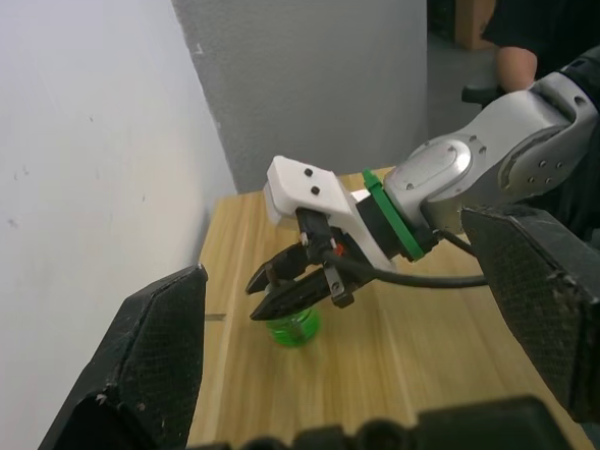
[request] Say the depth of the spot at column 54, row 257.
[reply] 26.3 cm
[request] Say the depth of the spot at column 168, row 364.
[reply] 7.7 cm
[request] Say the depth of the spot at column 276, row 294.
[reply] 28.3 cm
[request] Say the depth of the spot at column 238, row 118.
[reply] 71.2 cm
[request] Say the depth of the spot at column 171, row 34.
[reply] 52.1 cm
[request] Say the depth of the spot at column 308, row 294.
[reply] 27.4 cm
